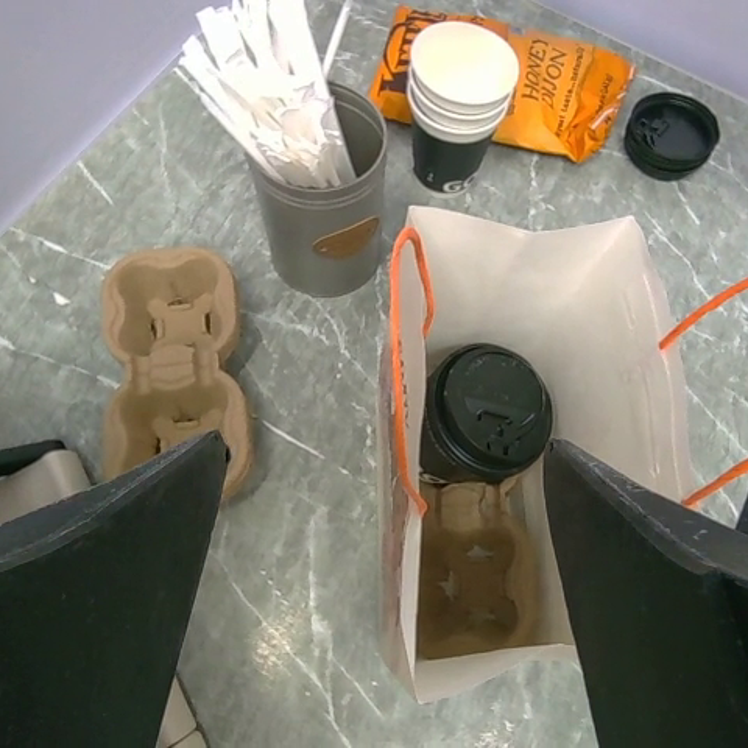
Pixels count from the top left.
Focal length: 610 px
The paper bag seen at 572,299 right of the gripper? Yes
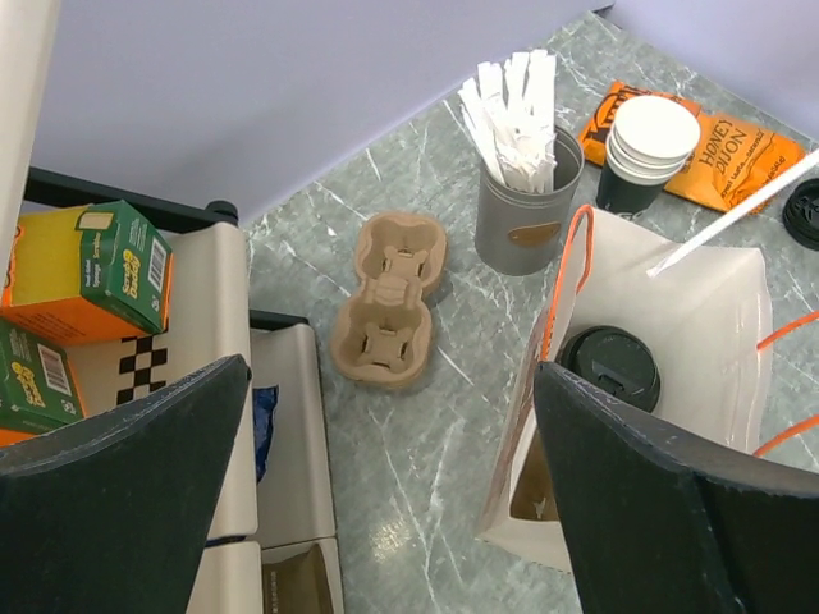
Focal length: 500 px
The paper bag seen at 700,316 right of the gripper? Yes
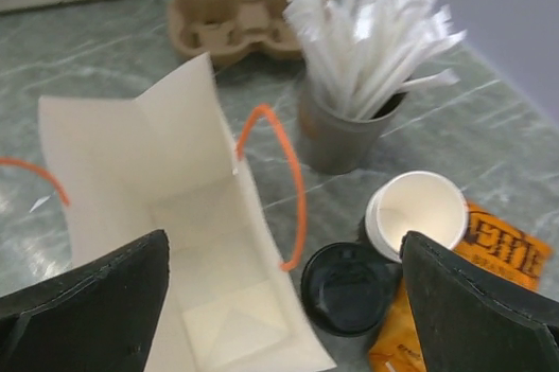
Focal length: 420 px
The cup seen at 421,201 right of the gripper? Yes
